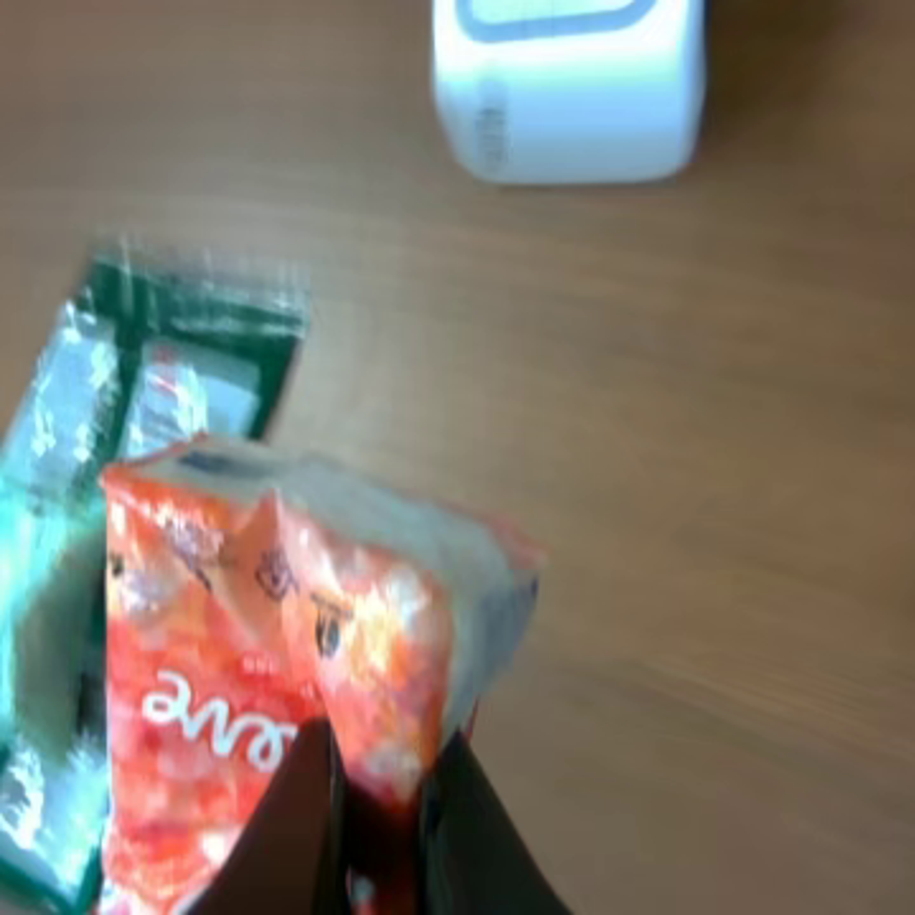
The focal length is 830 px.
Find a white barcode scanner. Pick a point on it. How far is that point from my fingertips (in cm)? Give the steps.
Where the fingertips would meet: pixel (381, 757), depth: about 9.5 cm
White barcode scanner: pixel (570, 77), depth: about 28.0 cm
Ahead = object depth - fingertip depth = 28.0 - 9.5 = 18.5 cm
Right of the fingertips: about 6.4 cm
Down from the fingertips: about -16.3 cm
Distance = sqrt(ahead^2 + right^2 + down^2) = sqrt(18.5^2 + 6.4^2 + (-16.3)^2) = 25.5 cm
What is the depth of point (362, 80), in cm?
37.0
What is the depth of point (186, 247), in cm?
39.6
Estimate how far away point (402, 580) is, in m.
0.086
